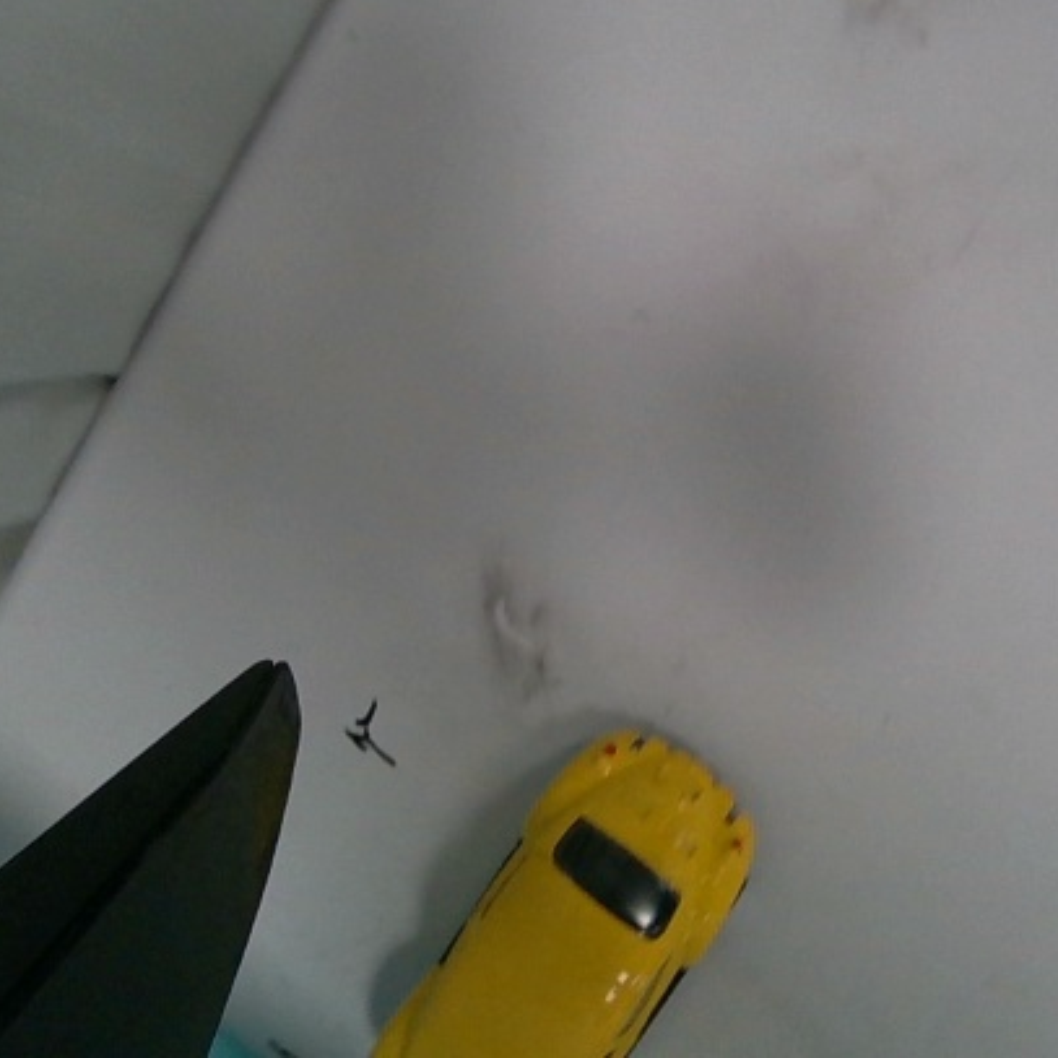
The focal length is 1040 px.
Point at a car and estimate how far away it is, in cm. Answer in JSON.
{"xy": [625, 874], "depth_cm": 20.3}
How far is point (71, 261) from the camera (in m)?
0.227
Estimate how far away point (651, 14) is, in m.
0.253
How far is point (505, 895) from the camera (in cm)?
21.0
